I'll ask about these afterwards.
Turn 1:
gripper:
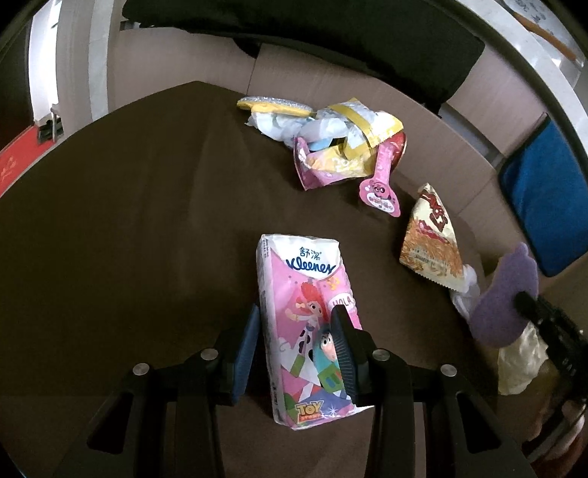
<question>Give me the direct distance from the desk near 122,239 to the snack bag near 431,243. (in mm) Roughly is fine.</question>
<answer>~262 mm</answer>
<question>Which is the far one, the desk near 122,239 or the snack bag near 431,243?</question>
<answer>The snack bag</answer>
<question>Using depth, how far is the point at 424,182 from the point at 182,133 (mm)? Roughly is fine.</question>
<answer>~366 mm</answer>
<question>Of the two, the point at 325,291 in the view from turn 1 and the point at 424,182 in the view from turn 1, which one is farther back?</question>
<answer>The point at 424,182 in the view from turn 1</answer>
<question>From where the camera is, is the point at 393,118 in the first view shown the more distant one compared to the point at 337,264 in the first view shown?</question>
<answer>Yes</answer>
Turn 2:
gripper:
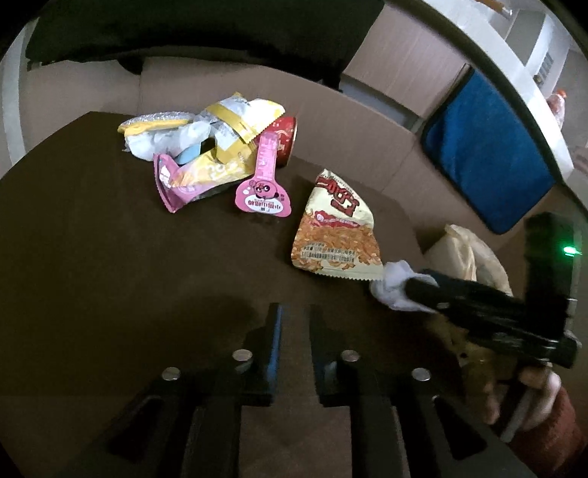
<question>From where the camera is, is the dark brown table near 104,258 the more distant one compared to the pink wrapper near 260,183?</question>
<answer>No</answer>
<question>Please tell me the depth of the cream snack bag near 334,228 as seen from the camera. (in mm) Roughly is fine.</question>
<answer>~204 mm</answer>
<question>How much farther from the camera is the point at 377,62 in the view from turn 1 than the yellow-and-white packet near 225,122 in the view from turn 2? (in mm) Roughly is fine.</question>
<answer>44 mm</answer>
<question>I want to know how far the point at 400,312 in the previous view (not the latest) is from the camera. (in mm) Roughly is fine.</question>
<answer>~170 mm</answer>
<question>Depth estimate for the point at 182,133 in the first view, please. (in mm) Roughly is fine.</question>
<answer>~213 mm</answer>
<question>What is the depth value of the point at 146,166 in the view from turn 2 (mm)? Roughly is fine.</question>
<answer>~199 mm</answer>
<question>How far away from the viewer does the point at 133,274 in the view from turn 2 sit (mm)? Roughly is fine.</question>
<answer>~129 mm</answer>
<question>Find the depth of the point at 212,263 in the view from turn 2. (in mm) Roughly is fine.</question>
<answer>~162 mm</answer>
